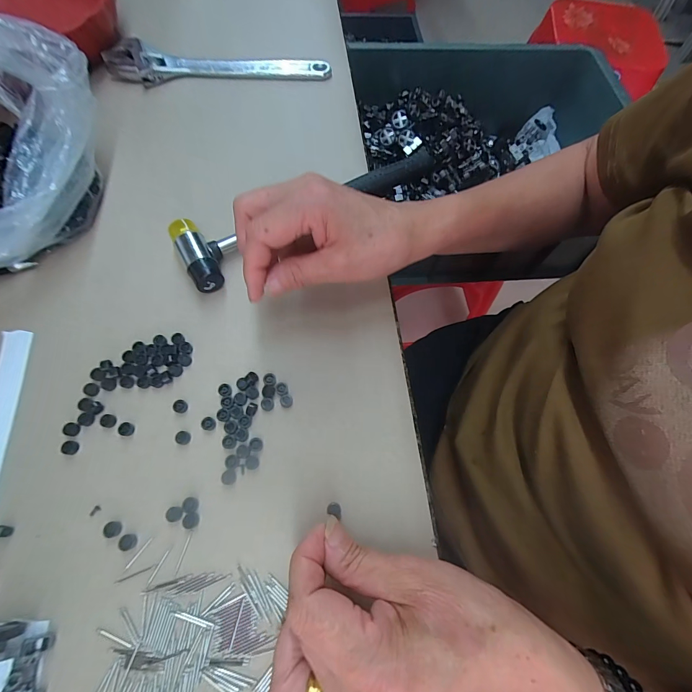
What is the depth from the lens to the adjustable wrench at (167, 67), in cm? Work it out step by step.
Opposite edges: (103, 52), (325, 80)
Physical size across the line of sight ≈ 25.0 cm
Size in the image = √((325 − 103)² + (80 − 52)²) = 224 px
Focal length ≈ 350 px
Depth = focal length × physical size ÷ size in the image = 350 × 25.0 ÷ 224 = 39.1 cm
